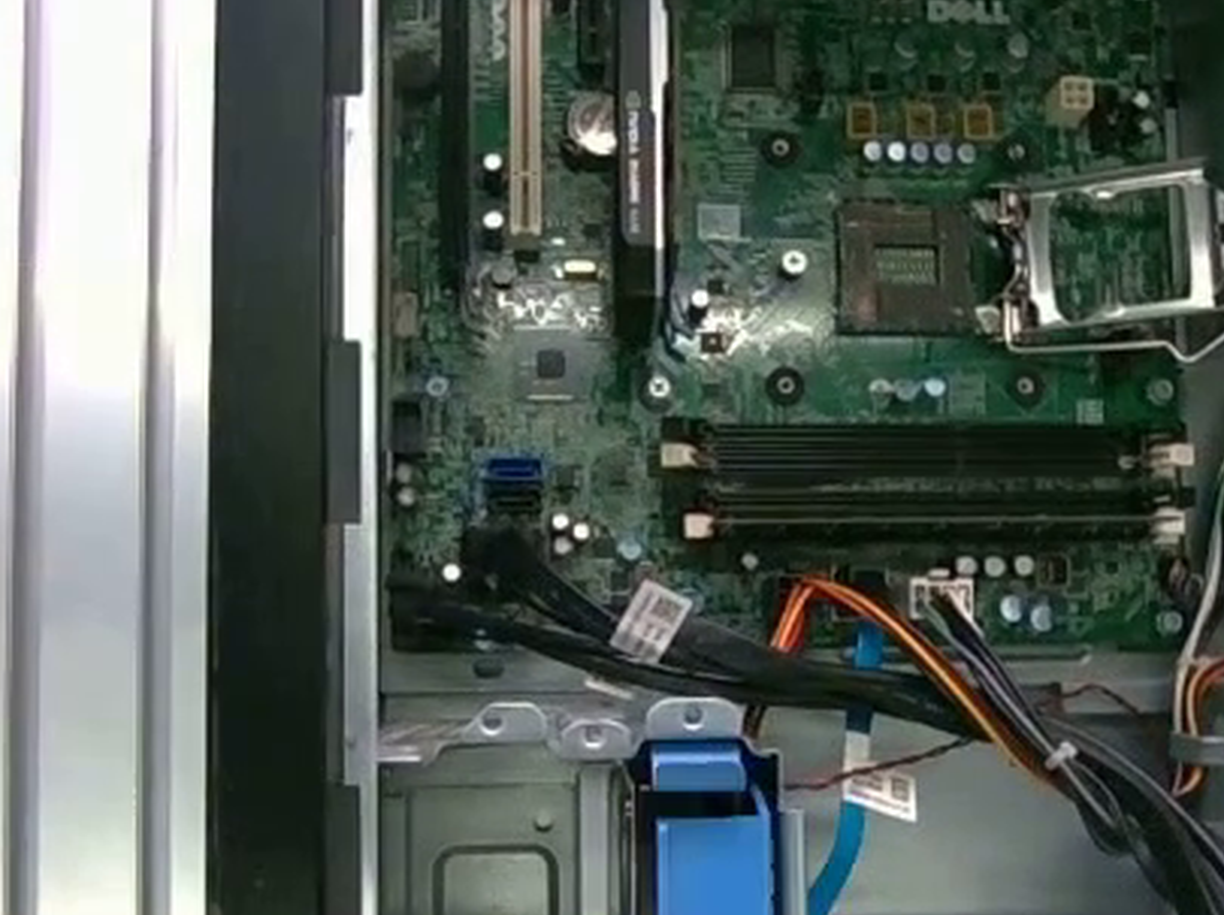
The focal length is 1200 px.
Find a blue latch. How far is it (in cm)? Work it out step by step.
Location: (714, 859)
Edges: (656, 855), (771, 851)
Apparent span = √((771 − 656)² + (855 − 851)²) = 115 px
True span ≈ 2.1 cm
Distance from the camera = focal length × true span / apparent span = 1200 × 2.1 / 115 = 21.9 cm
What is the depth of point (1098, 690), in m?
0.372
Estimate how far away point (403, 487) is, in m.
0.347
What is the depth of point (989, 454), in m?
0.362
